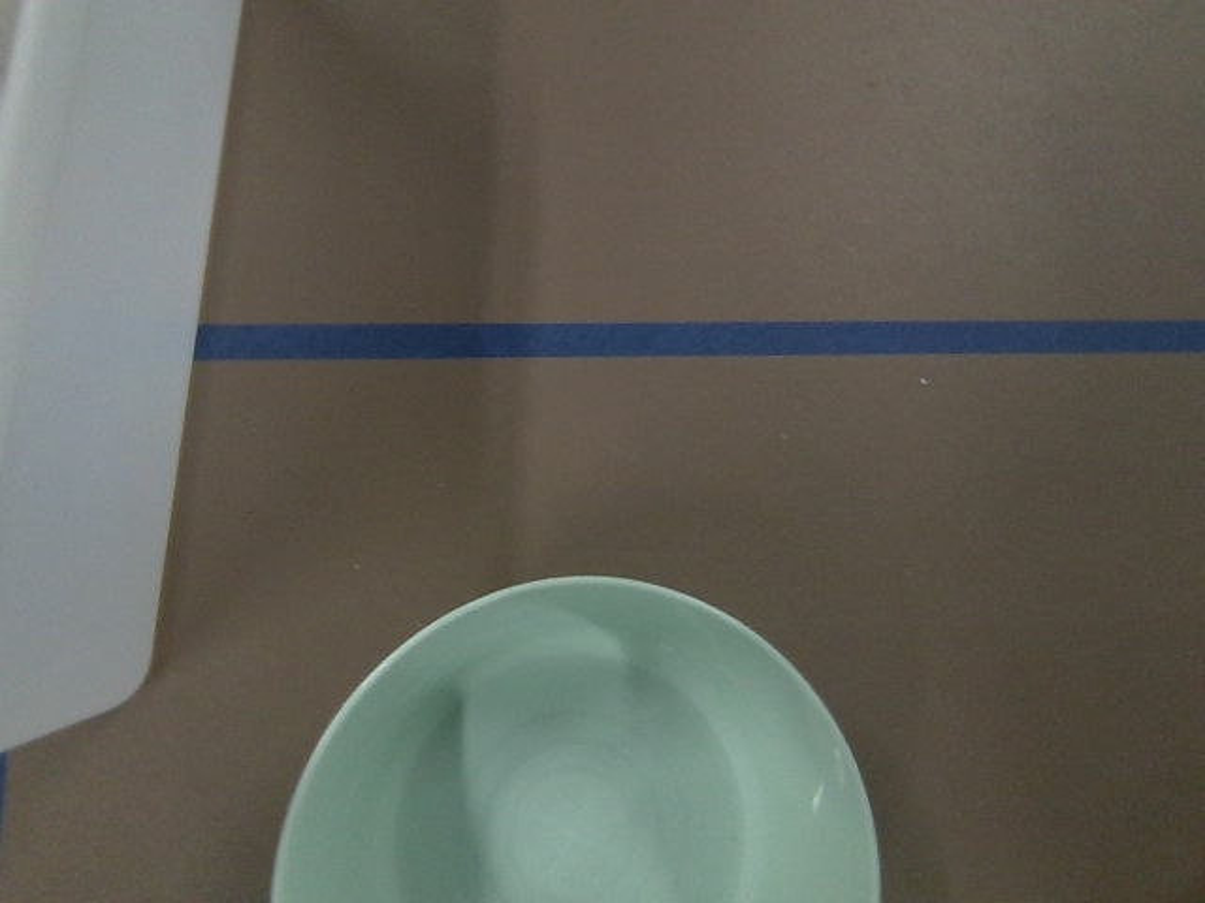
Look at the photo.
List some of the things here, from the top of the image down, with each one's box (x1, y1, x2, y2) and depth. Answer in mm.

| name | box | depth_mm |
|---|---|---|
| white plastic container | [0, 0, 241, 751] | 222 |
| light green bowl | [273, 578, 879, 903] | 218 |

